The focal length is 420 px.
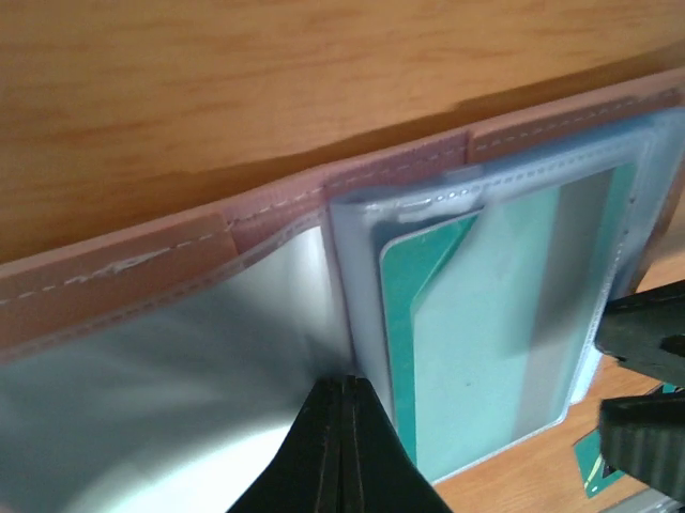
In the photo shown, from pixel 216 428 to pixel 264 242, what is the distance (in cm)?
4.4

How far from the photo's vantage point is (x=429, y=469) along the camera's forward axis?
4.43 inches

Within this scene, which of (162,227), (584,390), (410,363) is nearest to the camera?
(162,227)

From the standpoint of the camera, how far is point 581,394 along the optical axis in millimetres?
126

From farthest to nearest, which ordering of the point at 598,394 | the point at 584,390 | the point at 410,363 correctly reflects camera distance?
the point at 598,394 > the point at 584,390 > the point at 410,363

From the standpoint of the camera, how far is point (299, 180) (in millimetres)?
67

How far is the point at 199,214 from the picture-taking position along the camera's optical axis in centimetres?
6.4

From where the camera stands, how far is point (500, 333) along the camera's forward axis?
91mm

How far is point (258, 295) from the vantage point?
0.073m

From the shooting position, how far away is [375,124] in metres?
0.068

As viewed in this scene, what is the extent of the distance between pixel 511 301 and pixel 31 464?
96mm

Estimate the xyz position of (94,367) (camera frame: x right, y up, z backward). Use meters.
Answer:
(-0.041, -0.019, -0.069)

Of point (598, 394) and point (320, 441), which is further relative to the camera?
point (598, 394)

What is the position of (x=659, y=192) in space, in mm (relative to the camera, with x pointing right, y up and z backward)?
(69, 13, -89)

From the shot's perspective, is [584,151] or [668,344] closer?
[584,151]

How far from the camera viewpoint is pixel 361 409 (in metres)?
0.076

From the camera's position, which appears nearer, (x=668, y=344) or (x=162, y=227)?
(x=162, y=227)

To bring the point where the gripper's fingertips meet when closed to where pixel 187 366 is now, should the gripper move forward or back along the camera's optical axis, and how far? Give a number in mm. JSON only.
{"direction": "back", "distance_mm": 20}

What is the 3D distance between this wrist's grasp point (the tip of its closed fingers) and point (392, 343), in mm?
24

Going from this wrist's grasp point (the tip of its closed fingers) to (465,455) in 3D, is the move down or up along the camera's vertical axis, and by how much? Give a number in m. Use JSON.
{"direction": "down", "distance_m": 0.022}

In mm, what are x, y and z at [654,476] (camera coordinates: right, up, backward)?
(62, -44, -82)

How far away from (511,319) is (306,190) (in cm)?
5.3

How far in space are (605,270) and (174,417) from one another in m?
0.097

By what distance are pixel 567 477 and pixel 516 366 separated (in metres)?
0.143

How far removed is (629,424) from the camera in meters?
0.079

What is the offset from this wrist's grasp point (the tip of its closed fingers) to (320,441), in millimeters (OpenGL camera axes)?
(-4, 4, 30)

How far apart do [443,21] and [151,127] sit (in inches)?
1.81
